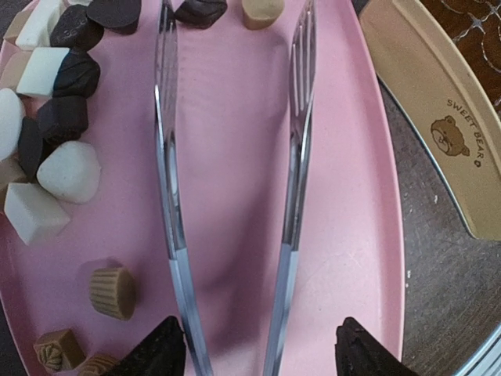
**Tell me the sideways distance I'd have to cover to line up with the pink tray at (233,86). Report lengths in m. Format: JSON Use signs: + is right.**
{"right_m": -0.014}

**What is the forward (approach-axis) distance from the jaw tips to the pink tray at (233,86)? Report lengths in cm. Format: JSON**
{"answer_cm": 7.2}

